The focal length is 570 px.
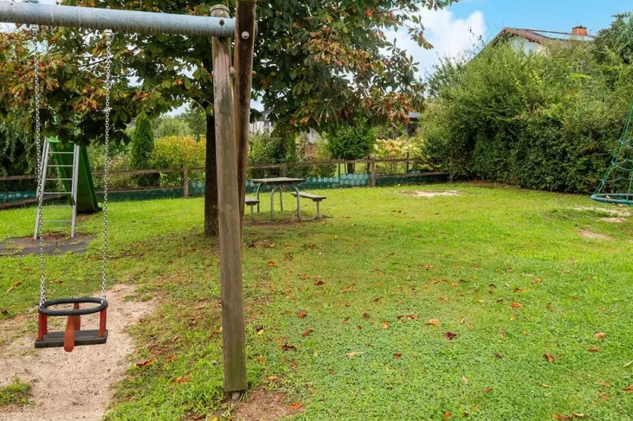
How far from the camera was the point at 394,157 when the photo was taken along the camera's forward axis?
62.3 feet

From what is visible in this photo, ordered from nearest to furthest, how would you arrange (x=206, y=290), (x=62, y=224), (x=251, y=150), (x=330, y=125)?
(x=206, y=290) → (x=330, y=125) → (x=62, y=224) → (x=251, y=150)

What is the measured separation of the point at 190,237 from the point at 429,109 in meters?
11.7

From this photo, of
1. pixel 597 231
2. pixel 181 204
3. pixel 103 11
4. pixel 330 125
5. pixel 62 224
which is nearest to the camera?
pixel 103 11

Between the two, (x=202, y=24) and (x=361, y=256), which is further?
(x=361, y=256)

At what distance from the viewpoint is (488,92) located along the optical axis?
17.0 meters

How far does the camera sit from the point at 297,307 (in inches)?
230

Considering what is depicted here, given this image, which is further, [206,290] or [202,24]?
[206,290]

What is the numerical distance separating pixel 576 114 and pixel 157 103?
11.5m

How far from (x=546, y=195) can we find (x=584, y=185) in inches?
45.1

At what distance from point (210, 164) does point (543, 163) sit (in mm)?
10493

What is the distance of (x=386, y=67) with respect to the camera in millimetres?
7893

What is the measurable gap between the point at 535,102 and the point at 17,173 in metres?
14.1

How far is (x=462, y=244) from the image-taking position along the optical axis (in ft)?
28.6

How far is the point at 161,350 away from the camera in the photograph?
4.95 metres

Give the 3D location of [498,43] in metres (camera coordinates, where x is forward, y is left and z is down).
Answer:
(18.13, -6.06, -5.60)

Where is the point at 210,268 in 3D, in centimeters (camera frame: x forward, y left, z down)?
(753, 133, 70)

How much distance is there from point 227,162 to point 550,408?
2.56m

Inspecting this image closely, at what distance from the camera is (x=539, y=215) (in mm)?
11240

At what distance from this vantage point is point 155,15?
11.9 ft

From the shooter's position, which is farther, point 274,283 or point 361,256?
point 361,256

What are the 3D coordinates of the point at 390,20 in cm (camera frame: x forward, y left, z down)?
(778, -105, -272)

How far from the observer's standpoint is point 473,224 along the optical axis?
10342 mm
